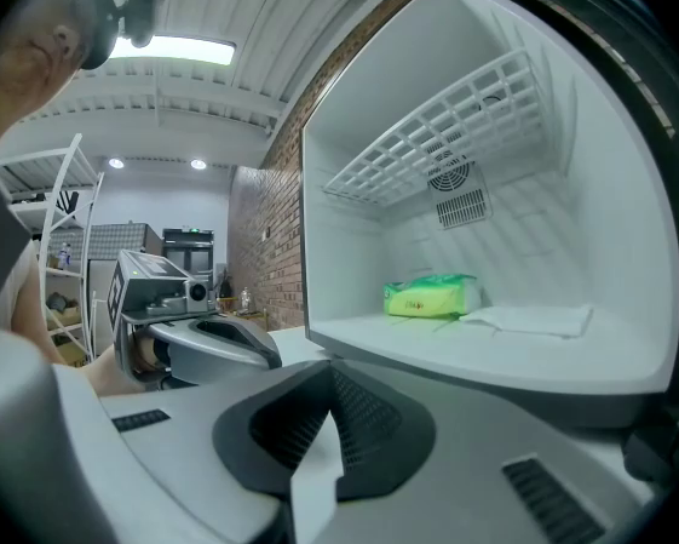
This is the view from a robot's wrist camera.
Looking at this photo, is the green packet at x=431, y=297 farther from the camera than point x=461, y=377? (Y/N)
Y
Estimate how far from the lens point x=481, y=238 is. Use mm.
253mm
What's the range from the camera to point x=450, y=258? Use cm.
29.8cm
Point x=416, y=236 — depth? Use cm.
35.0cm
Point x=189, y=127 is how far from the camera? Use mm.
1331mm
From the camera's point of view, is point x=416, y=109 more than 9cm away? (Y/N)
Y
